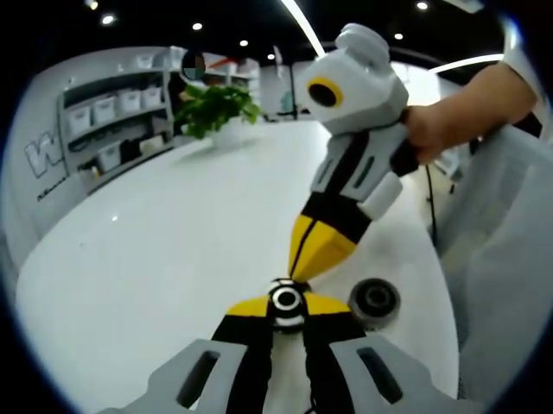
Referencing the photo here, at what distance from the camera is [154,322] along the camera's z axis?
11.5cm

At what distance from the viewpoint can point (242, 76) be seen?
3.038 meters

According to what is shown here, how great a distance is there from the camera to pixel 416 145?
12.2 centimetres

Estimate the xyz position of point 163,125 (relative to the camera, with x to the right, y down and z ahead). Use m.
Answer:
(-1.803, -1.320, 2.143)

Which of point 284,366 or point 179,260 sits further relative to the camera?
point 179,260

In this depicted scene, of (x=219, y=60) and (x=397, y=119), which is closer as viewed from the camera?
(x=397, y=119)

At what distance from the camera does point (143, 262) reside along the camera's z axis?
0.181 metres

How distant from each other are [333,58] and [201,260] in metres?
0.220

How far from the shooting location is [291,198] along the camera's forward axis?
0.940 ft

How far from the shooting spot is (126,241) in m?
0.221

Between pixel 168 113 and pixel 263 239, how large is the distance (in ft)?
7.873

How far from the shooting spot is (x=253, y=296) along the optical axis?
0.146 metres

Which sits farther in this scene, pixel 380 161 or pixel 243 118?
pixel 243 118

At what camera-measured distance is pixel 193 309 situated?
13.3 centimetres

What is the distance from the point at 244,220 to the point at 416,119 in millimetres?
230

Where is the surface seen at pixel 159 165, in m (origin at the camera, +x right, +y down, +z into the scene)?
(-0.554, -0.212, 0.677)

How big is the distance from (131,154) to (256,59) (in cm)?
407.2

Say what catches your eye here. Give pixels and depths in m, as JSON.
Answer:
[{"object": "wheel", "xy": [285, 302], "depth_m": 0.120}]
